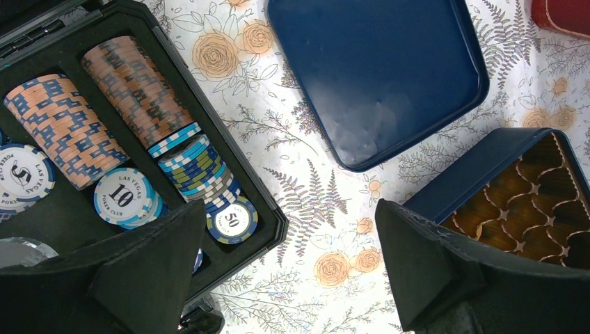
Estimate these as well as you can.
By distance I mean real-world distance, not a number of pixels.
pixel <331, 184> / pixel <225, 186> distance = 12.1 centimetres
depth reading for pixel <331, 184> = 30.1 centimetres
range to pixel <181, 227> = 11.7 centimetres
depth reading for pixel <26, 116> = 18.0 centimetres
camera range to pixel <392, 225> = 12.5 centimetres
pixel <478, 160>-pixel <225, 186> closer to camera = Pixel <225, 186>
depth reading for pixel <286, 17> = 27.1 centimetres
